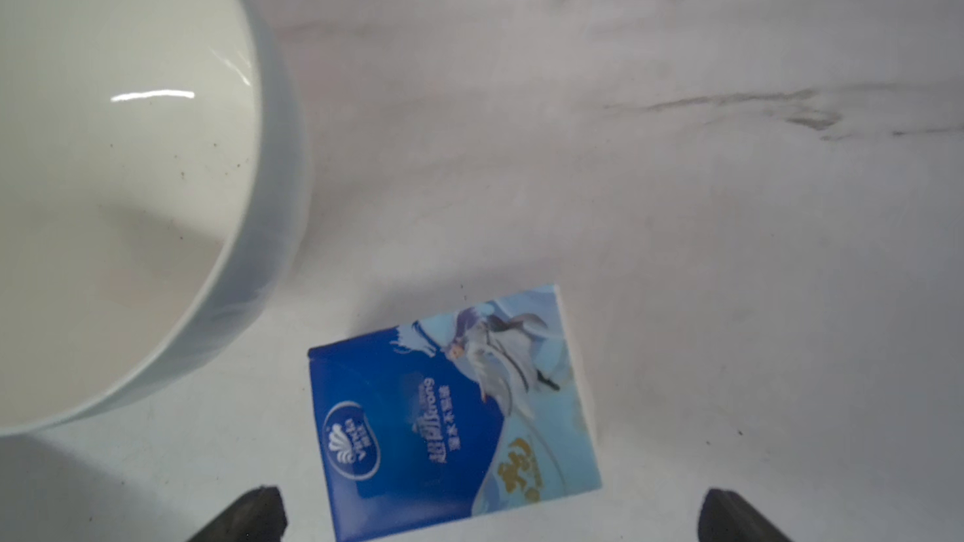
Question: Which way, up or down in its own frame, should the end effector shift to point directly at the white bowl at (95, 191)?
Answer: up

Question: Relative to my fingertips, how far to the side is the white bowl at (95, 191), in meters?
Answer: left 0.140 m

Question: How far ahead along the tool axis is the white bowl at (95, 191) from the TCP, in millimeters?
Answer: 84 mm

